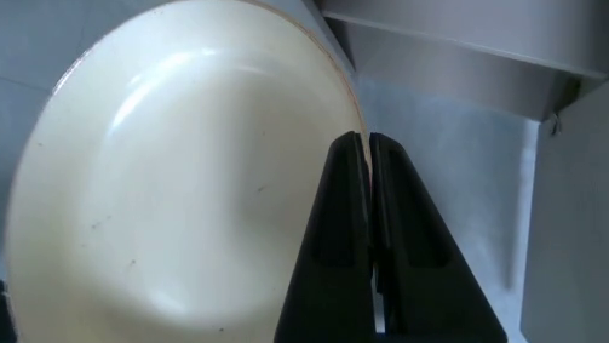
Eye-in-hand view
Pixel (x=133, y=149) has a depth from the camera of 7.8 inches.
Pixel (x=47, y=333) has a depth from the camera of 6.5 inches.
The camera is separated from pixel (x=118, y=121) by 7.7 inches.
The picture puts pixel (x=591, y=59) at a depth of 17.6 inches.
Pixel (x=448, y=182) appears at a camera distance of 34.1 inches.
